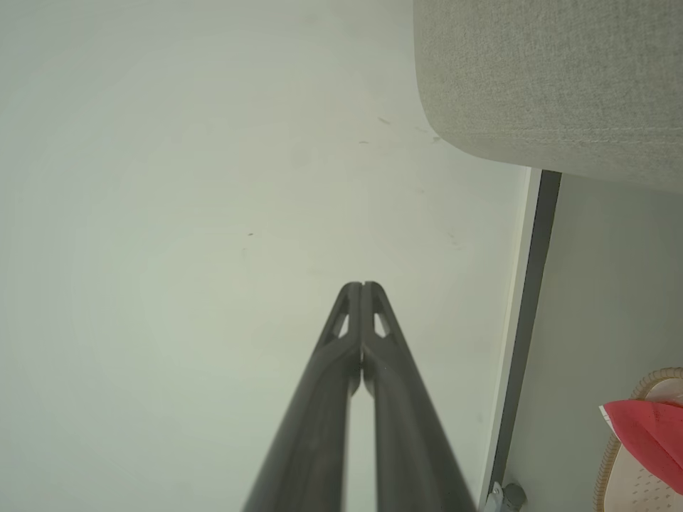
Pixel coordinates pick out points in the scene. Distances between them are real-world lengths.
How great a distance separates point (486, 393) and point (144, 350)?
0.782 m

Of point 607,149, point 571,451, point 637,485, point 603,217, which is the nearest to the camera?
point 607,149

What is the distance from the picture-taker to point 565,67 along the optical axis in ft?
0.568

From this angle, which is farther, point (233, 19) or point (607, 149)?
point (233, 19)

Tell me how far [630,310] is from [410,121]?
47.0 centimetres

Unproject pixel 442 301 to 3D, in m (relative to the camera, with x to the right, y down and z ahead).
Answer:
(0.214, 0.094, 0.710)

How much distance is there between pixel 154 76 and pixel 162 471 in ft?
2.924

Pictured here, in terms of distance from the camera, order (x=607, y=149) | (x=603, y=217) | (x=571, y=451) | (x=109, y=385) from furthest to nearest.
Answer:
(x=109, y=385) → (x=571, y=451) → (x=603, y=217) → (x=607, y=149)

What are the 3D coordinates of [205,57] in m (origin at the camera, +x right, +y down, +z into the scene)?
(-0.203, -0.298, 0.556)

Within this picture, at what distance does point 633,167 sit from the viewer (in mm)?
177

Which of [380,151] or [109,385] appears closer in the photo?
[380,151]

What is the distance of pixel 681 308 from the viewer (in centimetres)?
40.6

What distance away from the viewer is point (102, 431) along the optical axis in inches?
31.96

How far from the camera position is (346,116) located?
1.928 ft

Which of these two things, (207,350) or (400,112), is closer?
(400,112)

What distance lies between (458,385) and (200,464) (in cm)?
67.8

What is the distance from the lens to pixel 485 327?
0.733 m

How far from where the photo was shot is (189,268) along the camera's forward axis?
678 mm

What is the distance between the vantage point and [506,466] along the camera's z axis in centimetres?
87.1

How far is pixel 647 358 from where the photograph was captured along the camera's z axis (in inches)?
18.05

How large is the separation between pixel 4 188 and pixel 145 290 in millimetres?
271

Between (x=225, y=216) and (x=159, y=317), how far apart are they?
10.09 inches

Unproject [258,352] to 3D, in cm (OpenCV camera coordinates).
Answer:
(-17.7, 20.7, 75.1)
